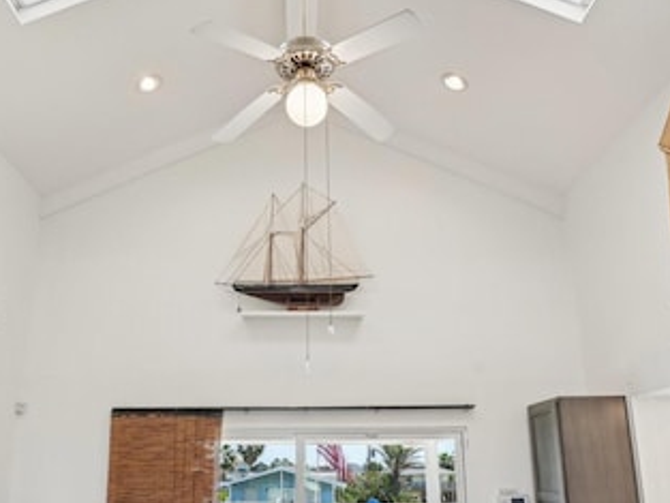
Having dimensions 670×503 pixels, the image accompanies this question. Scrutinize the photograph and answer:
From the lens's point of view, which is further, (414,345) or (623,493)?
(414,345)

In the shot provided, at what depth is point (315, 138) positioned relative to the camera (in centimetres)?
547

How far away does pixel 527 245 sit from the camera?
5.32 meters

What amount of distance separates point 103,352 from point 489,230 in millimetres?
3222

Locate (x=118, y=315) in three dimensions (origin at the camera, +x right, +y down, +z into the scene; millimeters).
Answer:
(-1707, 511, 4940)

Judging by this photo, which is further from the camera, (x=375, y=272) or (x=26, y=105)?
(x=375, y=272)

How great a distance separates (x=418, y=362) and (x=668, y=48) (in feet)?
8.63

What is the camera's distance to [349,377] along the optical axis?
489 centimetres

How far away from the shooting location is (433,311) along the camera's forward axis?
509 centimetres

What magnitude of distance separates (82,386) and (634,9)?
4.34 meters

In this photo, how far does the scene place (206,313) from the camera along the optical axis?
4.98 m

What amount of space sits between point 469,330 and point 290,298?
142cm

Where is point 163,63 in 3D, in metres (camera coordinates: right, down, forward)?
(-1.14, -1.23, 4.22)

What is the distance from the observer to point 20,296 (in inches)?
186

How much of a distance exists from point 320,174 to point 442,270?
50.7 inches

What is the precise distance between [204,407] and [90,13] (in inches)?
109

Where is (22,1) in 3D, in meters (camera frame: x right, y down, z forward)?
(-1.72, -1.37, 3.48)

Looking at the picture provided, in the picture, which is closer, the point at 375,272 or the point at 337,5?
the point at 337,5

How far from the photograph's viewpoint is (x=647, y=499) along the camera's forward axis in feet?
13.7

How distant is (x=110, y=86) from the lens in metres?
4.24

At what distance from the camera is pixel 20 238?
473 cm
